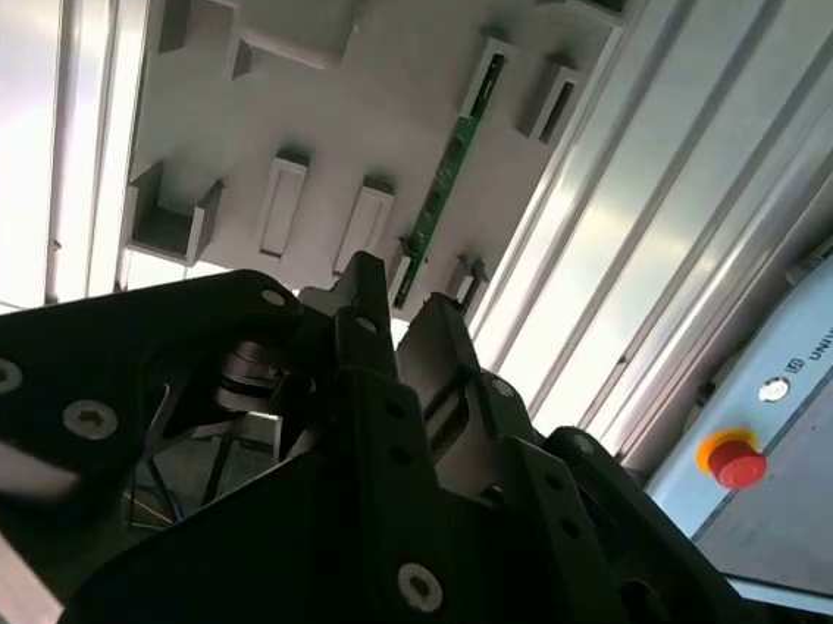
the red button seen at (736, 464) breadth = 3.2 cm.
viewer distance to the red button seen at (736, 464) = 34.4 cm.
